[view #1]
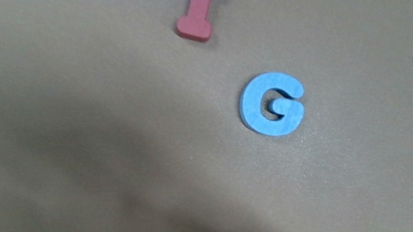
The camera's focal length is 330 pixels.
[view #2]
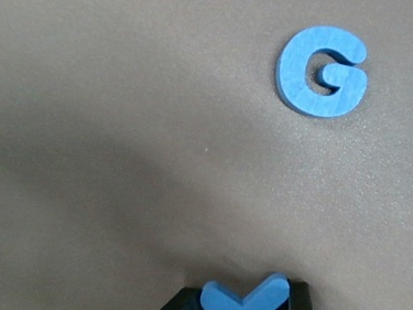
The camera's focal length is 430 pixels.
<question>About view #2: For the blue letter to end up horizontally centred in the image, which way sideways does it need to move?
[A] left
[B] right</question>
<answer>A</answer>
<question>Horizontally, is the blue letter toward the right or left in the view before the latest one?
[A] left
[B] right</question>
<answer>B</answer>
